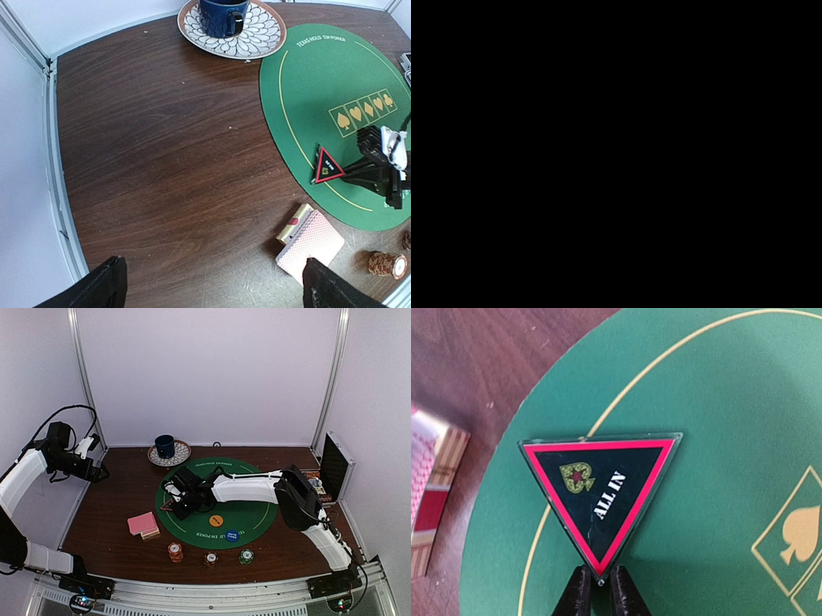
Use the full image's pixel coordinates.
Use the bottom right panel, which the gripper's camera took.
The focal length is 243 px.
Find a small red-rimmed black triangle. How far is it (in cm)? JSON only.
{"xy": [600, 488], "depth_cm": 9.2}
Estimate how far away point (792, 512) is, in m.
0.090
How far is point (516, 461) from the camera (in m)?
0.108
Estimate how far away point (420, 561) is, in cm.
9.7
